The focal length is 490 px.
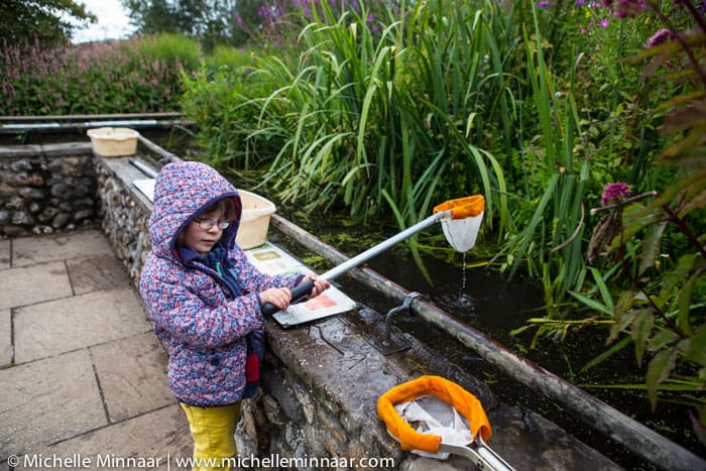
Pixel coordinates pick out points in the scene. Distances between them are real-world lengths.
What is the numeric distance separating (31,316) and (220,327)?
2.41m

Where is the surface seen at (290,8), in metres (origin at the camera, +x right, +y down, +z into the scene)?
(-0.75, -2.75, 5.98)

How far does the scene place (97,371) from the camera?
2.62 meters

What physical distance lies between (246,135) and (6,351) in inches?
94.7

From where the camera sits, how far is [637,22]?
1.99m

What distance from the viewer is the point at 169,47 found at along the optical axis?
7.77m

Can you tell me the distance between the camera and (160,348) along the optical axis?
285 centimetres

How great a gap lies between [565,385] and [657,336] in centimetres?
28

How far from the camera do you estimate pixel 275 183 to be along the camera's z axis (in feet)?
12.2

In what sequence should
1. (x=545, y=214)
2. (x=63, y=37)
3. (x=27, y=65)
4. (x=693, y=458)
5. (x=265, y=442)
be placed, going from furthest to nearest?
(x=63, y=37) > (x=27, y=65) > (x=545, y=214) > (x=265, y=442) > (x=693, y=458)

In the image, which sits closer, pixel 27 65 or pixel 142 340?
pixel 142 340

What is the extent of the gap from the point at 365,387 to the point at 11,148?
4489mm

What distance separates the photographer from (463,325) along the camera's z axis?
4.79 ft

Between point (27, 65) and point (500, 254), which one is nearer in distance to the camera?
point (500, 254)

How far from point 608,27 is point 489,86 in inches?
24.7

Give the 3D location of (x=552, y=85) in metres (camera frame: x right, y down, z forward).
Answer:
(0.84, -0.64, 2.09)

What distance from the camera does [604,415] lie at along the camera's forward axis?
3.57 feet

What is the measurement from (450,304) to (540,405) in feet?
1.94

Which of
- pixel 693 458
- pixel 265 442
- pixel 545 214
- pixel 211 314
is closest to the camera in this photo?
pixel 693 458

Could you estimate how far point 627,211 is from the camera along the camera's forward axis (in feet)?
3.15

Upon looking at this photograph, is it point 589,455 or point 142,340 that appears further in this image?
point 142,340

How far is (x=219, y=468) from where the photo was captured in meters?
1.74

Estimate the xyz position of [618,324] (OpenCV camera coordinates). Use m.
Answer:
(0.52, 0.17, 0.97)
